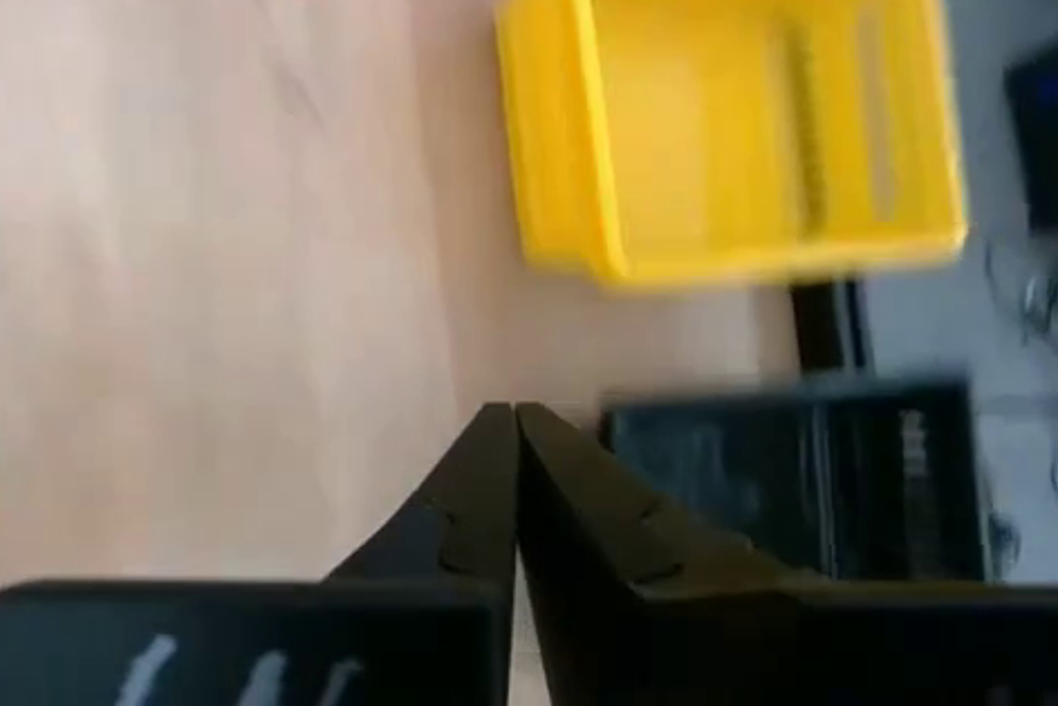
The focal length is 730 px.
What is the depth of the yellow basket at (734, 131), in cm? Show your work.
Physical size ~ 14.9 cm
Opposite edges: (508, 99), (944, 73)
Size in the image = sqrt((944 - 508)**2 + (99 - 73)**2) = 437 px
Distance from the camera = focal length * physical size / size in the image = 730 * 14.9 / 437 = 24.9 cm
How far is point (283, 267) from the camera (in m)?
0.21
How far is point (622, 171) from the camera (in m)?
0.26
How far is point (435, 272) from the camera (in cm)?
23.1
